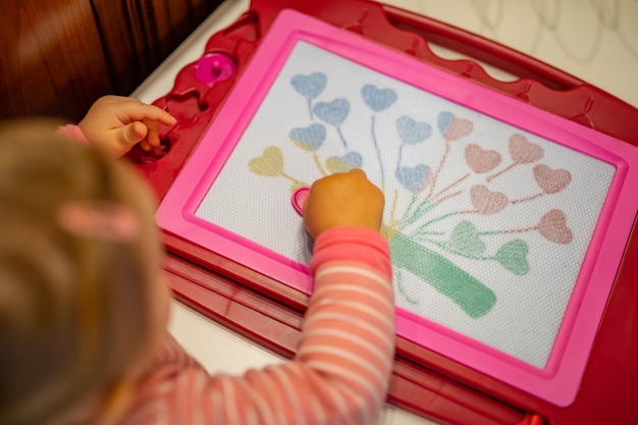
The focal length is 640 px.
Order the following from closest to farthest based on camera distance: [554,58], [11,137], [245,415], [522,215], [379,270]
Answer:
[11,137]
[245,415]
[379,270]
[522,215]
[554,58]

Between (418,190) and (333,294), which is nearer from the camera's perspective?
(333,294)

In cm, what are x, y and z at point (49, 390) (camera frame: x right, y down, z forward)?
(-12, 8, 28)

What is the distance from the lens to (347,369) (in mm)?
425

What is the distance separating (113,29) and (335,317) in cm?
35

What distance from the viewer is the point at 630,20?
0.71 m

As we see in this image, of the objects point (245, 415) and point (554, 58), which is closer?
point (245, 415)

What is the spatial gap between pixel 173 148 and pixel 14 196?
335 mm

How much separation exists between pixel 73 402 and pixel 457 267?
35 cm

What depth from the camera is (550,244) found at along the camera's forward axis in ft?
1.85

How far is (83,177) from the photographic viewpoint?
0.28 meters

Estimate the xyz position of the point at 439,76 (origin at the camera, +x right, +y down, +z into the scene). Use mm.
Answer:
(119, -134, 636)

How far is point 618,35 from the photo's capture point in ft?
2.30

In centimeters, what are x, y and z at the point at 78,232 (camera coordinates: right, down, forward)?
(-10, 1, 27)

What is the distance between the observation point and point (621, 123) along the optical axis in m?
0.62

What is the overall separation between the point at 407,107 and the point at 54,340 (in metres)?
0.43

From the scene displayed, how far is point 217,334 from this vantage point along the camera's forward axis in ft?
1.76

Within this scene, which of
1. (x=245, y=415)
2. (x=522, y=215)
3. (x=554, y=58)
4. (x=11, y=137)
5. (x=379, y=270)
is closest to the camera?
(x=11, y=137)

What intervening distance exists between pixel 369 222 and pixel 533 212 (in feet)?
0.55

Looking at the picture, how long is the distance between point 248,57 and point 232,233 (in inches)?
7.7

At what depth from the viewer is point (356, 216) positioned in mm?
500

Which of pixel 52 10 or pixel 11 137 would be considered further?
pixel 52 10

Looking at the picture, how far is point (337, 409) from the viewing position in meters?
0.41
